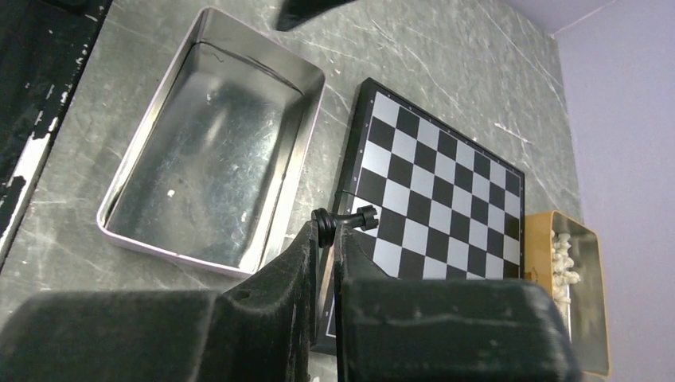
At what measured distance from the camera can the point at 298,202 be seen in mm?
321

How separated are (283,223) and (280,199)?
0.90 inches

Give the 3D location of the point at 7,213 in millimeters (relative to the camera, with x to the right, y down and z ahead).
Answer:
(-212, 15, 216)

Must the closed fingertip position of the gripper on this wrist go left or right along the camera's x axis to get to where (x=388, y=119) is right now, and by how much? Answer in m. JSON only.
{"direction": "right", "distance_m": 0.056}

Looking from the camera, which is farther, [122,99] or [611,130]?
[611,130]

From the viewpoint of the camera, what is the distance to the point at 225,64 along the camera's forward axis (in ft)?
1.035

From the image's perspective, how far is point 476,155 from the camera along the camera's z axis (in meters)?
0.449

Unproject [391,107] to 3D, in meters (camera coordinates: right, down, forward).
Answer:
(0.053, -0.092, 0.390)

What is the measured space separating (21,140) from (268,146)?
0.171 metres

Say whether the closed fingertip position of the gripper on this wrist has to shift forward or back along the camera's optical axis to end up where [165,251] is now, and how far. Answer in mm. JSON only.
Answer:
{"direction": "forward", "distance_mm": 90}

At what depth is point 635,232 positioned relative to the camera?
0.520 m

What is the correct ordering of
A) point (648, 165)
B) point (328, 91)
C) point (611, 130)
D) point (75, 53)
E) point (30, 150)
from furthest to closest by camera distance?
point (611, 130)
point (648, 165)
point (328, 91)
point (75, 53)
point (30, 150)

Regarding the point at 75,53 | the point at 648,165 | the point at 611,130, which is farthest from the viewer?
the point at 611,130

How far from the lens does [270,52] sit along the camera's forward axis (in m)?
0.305

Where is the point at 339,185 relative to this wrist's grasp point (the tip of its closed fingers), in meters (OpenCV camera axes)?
(0.001, -0.023, 0.193)

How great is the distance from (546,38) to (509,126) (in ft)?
0.984

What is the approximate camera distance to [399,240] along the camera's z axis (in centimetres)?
34.9

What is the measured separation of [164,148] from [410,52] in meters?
0.332

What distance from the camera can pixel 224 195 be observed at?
286 mm

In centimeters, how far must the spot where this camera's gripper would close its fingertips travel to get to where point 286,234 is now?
16.4

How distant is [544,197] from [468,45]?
267 mm

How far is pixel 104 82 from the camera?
0.863 ft

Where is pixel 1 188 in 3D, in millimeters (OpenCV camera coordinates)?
(-218, -1, 217)

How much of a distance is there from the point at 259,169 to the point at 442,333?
290 mm

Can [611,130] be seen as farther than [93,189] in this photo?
Yes

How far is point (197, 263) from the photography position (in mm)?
255
